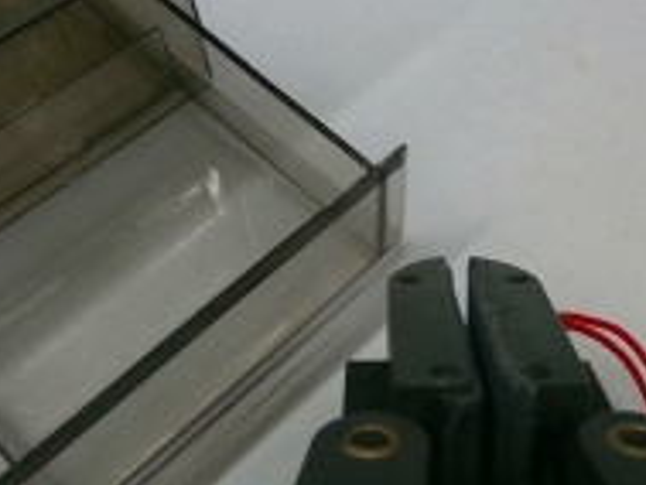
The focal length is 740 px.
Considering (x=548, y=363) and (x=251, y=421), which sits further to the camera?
(x=251, y=421)

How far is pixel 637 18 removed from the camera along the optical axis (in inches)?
7.30

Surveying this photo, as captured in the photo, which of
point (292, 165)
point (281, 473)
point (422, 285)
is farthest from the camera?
point (292, 165)

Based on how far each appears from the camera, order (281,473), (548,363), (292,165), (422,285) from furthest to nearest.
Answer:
(292,165) → (281,473) → (422,285) → (548,363)

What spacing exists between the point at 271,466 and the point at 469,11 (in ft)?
0.410

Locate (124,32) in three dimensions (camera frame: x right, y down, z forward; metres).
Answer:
(-0.040, -0.043, 0.158)

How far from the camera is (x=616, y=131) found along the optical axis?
0.545 ft

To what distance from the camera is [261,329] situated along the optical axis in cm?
13.0

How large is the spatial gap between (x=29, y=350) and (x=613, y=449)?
0.118 meters

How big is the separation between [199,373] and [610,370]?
0.247 feet

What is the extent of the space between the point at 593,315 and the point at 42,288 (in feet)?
0.363

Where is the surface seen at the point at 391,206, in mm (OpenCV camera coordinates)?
(13, -7, 137)

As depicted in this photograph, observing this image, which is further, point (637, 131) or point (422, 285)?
point (637, 131)

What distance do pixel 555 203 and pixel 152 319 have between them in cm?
8.7

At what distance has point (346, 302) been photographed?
14.8 cm

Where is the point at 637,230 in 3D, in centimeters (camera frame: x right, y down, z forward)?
(6.7, -0.3, 15.1)

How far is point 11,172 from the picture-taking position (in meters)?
0.163

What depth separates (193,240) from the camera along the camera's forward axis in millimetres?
159

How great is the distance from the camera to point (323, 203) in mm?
156

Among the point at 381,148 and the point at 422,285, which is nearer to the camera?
the point at 422,285

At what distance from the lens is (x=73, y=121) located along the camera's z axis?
166 millimetres

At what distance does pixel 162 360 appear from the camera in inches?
4.36
